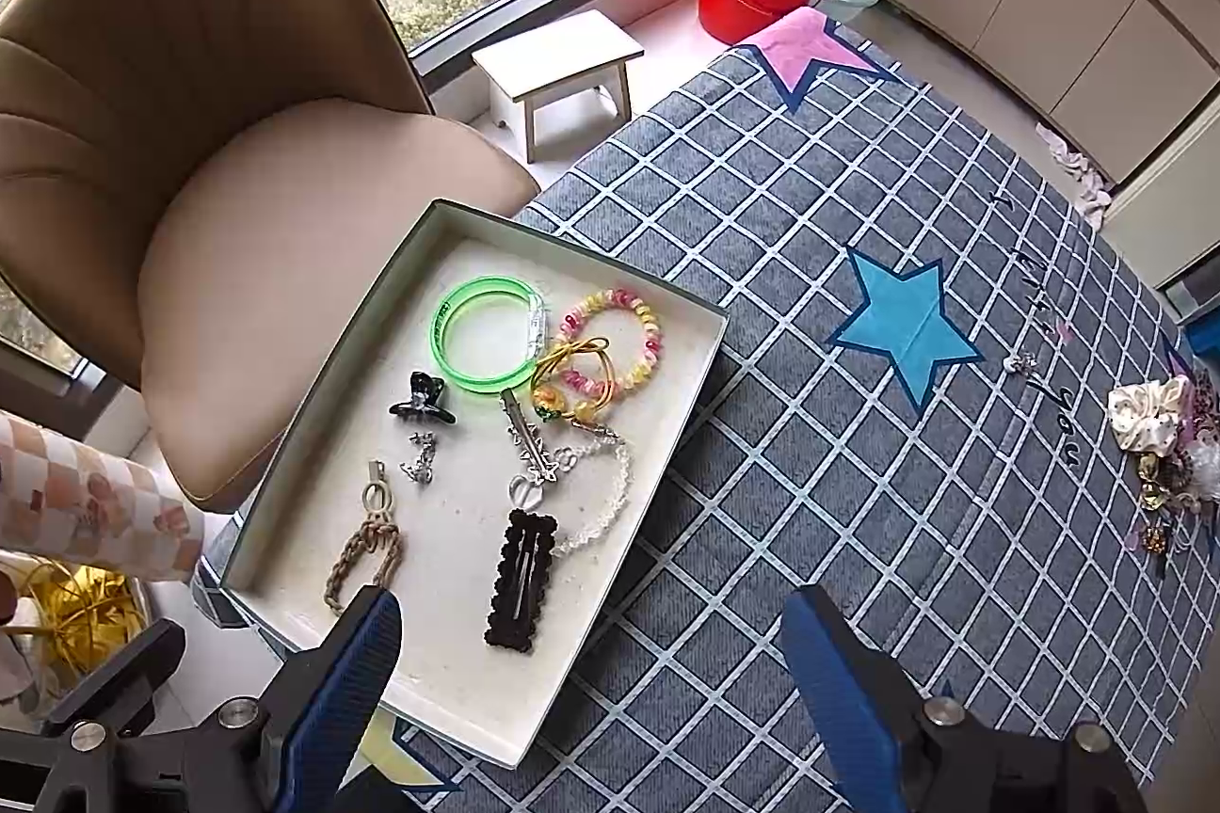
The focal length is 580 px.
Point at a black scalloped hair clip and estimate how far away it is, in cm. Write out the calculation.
Pixel: (534, 533)
Edge pixels: (508, 647), (535, 513)
Size in pixels = sqrt((535 - 508)**2 + (647 - 513)**2) = 137 px
Real size ~ 8.0 cm
Distance from the camera = focal length * real size / size in pixels = 580 * 8.0 / 137 = 33.9 cm
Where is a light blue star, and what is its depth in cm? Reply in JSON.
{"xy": [899, 325], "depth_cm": 37.1}
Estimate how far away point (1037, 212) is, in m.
0.404
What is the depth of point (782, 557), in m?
0.333
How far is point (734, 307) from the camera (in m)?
0.372
